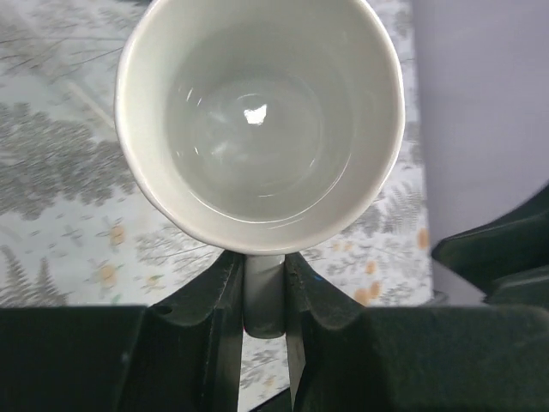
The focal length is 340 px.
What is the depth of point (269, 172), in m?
0.140
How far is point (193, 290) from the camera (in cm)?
8.9
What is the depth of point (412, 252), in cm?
62.1
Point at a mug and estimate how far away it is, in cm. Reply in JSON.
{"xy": [260, 107], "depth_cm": 13.9}
